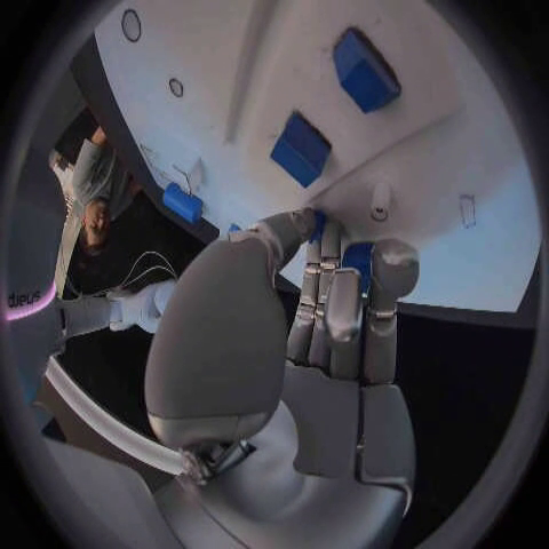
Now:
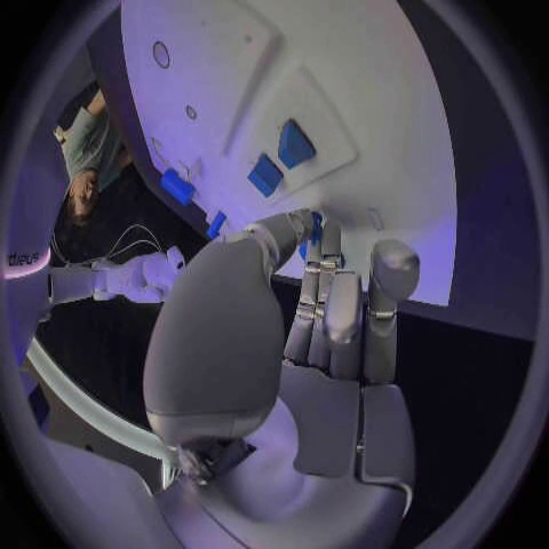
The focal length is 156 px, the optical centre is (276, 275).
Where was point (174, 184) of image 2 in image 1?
[177, 200]
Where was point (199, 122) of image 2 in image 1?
[188, 97]
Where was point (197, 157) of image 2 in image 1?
[195, 157]
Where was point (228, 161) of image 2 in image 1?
[236, 150]
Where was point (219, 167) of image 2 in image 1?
[224, 163]
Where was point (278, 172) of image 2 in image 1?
[322, 140]
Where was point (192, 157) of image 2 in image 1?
[189, 157]
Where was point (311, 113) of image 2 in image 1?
[388, 19]
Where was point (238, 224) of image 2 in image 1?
hidden
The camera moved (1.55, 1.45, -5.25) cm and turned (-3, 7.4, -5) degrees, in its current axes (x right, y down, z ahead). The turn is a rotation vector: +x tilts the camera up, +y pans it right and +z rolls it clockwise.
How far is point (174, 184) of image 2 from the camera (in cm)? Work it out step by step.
In image 1: (177, 200)
Lens distortion: too large to triangulate
Depth ≈ 22.1 cm
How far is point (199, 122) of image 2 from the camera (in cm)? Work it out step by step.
In image 1: (188, 97)
Lens distortion: too large to triangulate
Depth ≈ 10.5 cm
